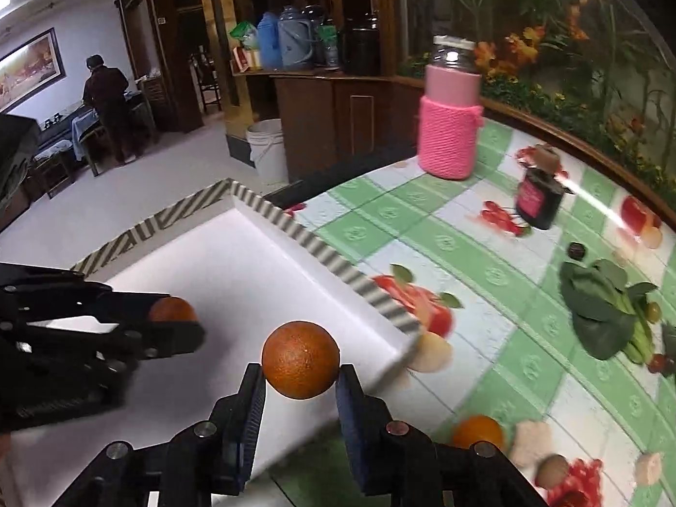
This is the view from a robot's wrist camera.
Operator: Set the gripper width for the orange at <299, 359>: how wide is it in inches?
Robot: Side to side, the width of the orange at <299, 359> is about 1.2 inches.
Operator: Which is farther away in this picture, the orange at <299, 359> or the pink bottle at <450, 111>?
Robot: Comparing the pink bottle at <450, 111> and the orange at <299, 359>, the more distant object is the pink bottle.
